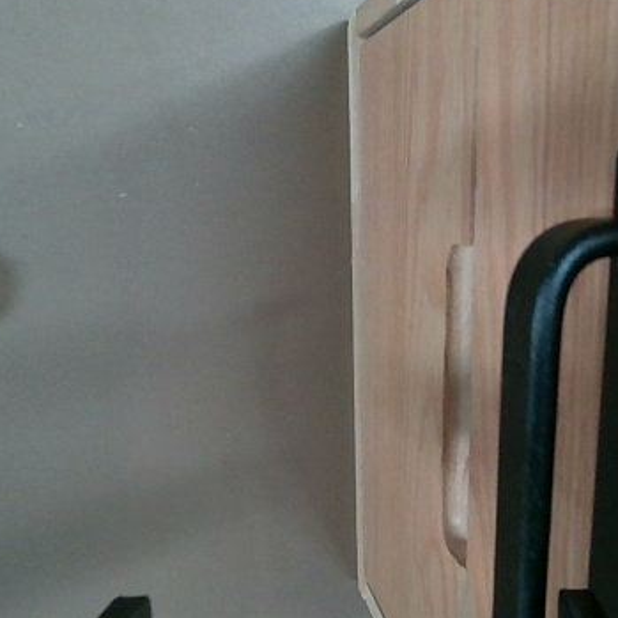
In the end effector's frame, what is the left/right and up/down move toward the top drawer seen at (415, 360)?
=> Right 1.9 centimetres, then up 2.4 centimetres.
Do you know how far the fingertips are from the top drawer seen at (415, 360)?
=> 15.2 centimetres.
